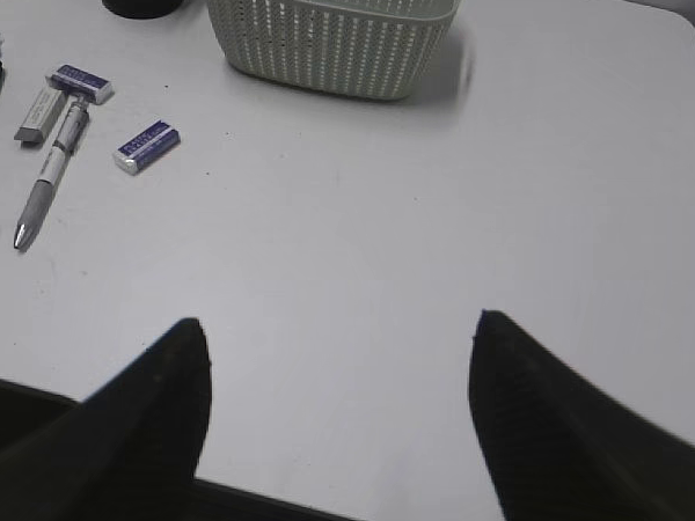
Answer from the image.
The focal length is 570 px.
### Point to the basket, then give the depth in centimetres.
column 330, row 31, 42.9 centimeters

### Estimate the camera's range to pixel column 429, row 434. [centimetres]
34.2

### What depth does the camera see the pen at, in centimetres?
40.7

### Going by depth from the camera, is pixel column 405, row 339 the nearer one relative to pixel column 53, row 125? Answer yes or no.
yes

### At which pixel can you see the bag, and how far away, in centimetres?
not in frame

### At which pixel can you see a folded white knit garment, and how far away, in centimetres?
no folded white knit garment in this image

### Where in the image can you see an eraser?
column 146, row 146

